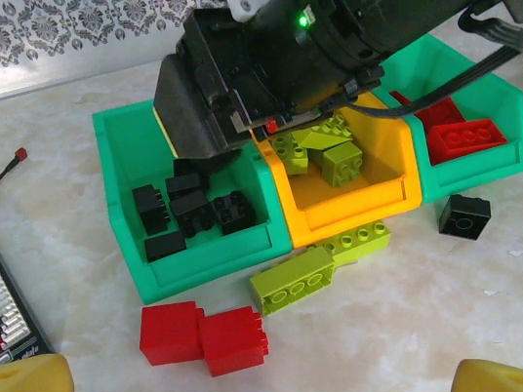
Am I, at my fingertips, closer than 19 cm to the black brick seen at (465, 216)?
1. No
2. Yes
1
